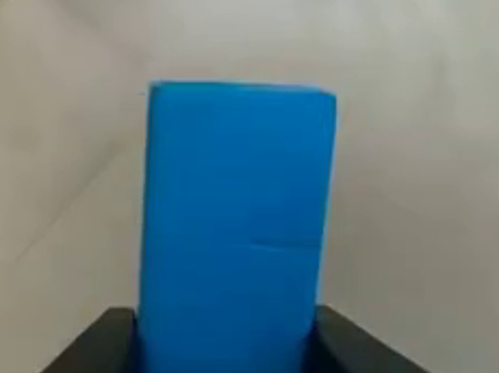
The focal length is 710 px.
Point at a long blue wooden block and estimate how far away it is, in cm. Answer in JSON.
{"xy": [239, 152], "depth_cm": 9.0}
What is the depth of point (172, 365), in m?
0.095
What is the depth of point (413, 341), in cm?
16.2
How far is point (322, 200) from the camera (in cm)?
9.1
